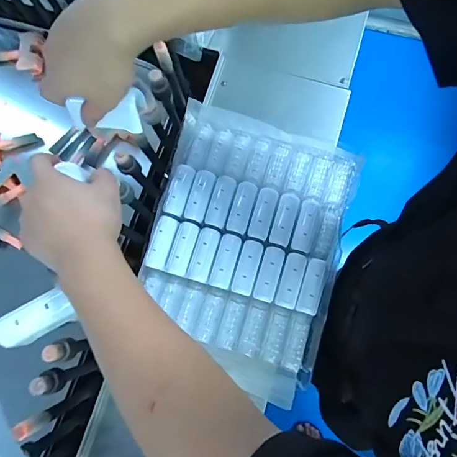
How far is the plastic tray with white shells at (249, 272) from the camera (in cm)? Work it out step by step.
Edges: (328, 144), (253, 400)
True span ≈ 38.8 cm
Span in pixels = √((328 - 253)² + (400 - 144)²) = 267 px
Focal length ≈ 380 px
Depth = focal length · true span / span in pixels = 380 · 38.8 / 267 = 55.2 cm
